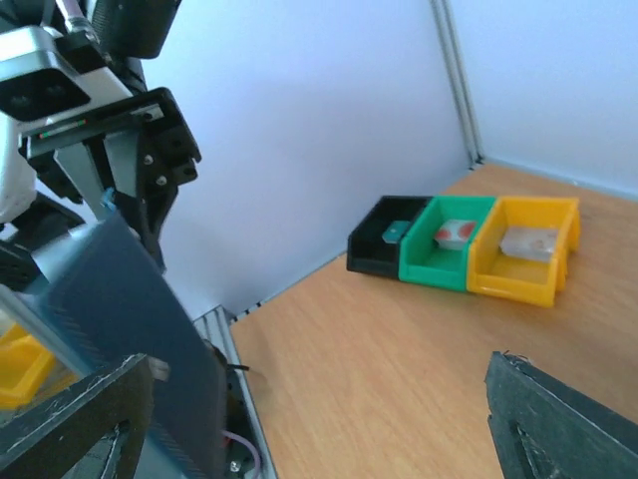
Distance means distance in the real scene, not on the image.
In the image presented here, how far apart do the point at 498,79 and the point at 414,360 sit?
59.8 centimetres

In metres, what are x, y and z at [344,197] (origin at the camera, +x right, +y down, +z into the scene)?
(0.065, -0.091, 0.906)

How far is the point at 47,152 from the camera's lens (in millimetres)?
235

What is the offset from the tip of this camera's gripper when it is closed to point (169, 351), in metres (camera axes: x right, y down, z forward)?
(-0.073, 0.023, 0.098)

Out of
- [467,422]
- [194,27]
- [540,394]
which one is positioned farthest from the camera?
[194,27]

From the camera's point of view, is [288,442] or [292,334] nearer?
[288,442]

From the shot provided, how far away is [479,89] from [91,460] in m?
0.957

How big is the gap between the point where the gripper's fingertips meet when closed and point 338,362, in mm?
560

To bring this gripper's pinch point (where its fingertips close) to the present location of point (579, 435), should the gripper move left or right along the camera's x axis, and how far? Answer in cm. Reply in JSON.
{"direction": "right", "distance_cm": 4.1}

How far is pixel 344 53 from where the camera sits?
0.779 meters

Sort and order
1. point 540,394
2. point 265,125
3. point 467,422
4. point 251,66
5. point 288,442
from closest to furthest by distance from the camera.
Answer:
point 540,394 → point 467,422 → point 288,442 → point 251,66 → point 265,125

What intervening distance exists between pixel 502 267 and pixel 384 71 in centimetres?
47.0

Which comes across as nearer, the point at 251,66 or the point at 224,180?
the point at 251,66

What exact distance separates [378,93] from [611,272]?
542 millimetres

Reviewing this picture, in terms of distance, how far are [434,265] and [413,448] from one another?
0.325m

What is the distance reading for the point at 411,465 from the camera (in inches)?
18.07

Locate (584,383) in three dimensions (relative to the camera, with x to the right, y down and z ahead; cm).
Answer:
(31.3, 17.1, 45.1)

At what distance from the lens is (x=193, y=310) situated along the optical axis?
0.876 m

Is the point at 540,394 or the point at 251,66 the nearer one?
the point at 540,394

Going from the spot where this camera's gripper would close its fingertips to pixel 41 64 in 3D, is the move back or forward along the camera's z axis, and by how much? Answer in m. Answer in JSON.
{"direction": "forward", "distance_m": 0.091}

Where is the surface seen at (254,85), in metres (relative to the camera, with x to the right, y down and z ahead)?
(-0.116, -0.286, 0.739)

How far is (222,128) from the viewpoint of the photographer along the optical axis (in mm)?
748

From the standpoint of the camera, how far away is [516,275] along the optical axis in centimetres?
61.6

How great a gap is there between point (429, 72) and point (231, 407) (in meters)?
0.780

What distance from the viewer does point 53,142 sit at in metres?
0.238

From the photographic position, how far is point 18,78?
186 millimetres

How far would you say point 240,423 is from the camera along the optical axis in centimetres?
59.9
